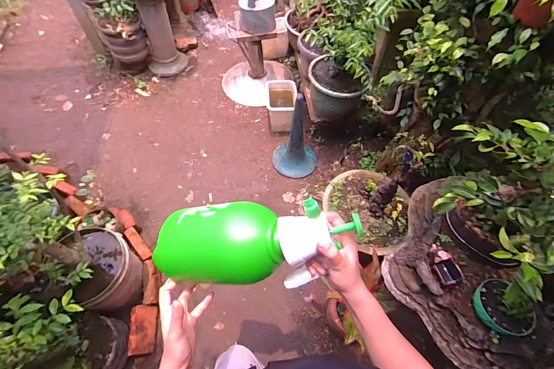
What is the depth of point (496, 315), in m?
0.750
